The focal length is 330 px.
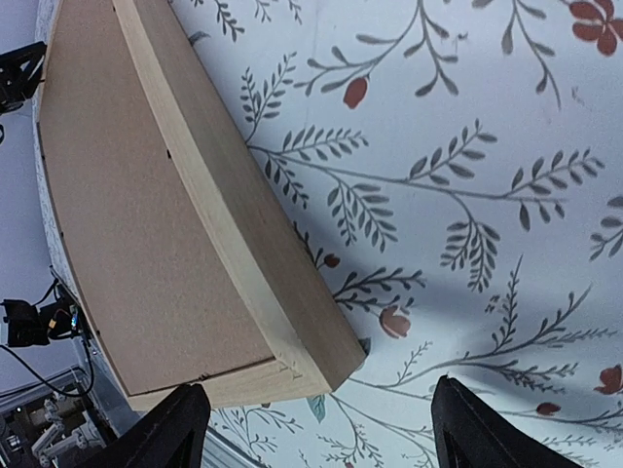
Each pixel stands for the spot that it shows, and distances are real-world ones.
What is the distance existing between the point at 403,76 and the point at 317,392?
10.9cm

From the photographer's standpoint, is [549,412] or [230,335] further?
[230,335]

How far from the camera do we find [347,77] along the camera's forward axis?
101mm

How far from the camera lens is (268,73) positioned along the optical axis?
0.392 feet

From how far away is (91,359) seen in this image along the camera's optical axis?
0.522 m

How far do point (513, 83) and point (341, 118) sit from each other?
5.6 centimetres

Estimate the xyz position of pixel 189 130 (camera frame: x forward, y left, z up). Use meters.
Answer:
(0.116, 0.047, 0.039)

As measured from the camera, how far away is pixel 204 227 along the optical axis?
0.122 meters

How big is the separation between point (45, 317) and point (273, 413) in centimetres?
55.3

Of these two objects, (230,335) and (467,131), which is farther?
(230,335)

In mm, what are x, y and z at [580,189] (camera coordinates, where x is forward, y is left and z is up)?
(68, -71, 11)

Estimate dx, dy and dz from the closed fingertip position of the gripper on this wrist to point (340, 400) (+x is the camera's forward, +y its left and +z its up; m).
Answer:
(0.044, -0.011, -0.024)

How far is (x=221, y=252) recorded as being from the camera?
0.119 metres

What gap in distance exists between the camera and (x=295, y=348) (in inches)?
4.30

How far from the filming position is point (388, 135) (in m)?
0.098

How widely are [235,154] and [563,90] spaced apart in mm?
113

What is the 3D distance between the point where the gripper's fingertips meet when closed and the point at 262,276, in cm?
4.5

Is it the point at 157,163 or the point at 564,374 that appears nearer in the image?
the point at 564,374

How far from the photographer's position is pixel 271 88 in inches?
4.74

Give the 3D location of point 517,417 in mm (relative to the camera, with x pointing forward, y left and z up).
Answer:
(89, -72, -65)

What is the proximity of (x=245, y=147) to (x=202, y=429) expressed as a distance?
106 mm

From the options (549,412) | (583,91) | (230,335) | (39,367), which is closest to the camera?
(583,91)

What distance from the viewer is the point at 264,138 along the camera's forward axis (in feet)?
0.420

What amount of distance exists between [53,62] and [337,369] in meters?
0.439

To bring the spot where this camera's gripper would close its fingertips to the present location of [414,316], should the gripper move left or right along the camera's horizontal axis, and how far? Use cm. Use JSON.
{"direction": "right", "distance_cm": 3.3}

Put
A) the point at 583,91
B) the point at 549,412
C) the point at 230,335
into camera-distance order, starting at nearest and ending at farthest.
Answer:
the point at 583,91 < the point at 549,412 < the point at 230,335

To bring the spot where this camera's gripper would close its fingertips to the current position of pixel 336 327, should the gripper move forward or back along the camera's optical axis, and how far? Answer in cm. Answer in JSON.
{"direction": "forward", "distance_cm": 2.6}
